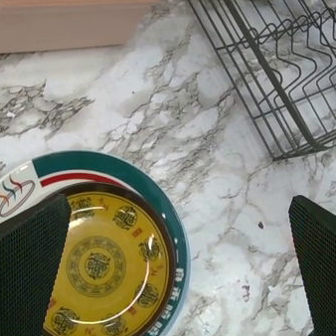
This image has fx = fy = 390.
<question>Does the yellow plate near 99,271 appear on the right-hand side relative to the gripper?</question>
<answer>Nope</answer>
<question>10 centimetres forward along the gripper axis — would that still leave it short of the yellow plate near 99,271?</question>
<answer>Nope</answer>
